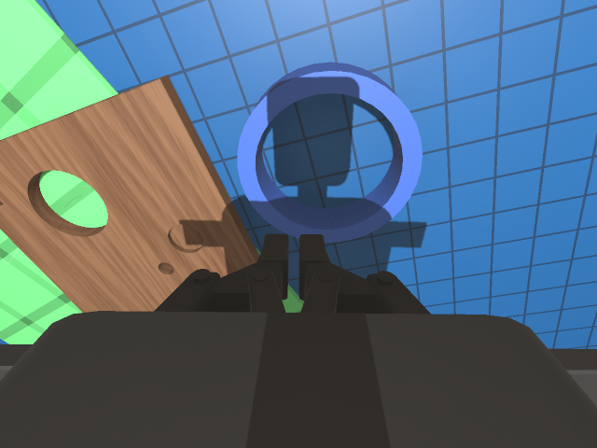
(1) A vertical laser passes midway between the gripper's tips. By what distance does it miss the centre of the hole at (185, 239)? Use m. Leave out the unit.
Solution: 0.099
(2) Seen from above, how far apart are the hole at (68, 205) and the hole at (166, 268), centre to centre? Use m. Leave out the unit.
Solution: 0.072
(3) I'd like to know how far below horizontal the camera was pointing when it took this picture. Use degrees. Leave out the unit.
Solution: 56
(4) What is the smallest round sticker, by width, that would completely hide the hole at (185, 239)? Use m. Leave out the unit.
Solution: 0.023
